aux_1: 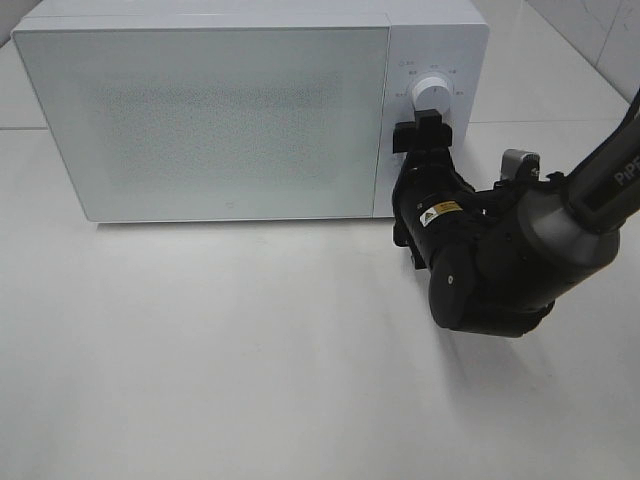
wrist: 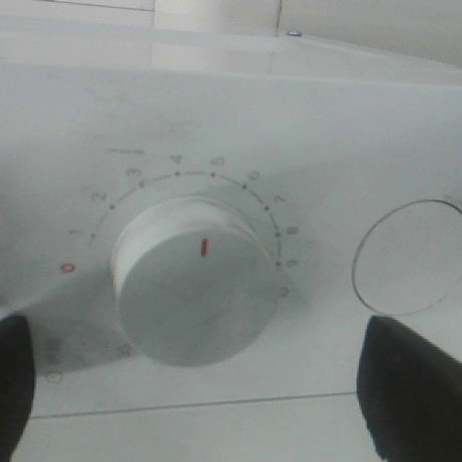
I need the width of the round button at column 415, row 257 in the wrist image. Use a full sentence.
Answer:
The round button at column 415, row 257 in the wrist image measures 35 millimeters across.
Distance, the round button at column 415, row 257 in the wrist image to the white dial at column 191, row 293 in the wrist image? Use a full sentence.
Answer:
From the round button at column 415, row 257 in the wrist image to the white dial at column 191, row 293 in the wrist image it is 67 millimeters.
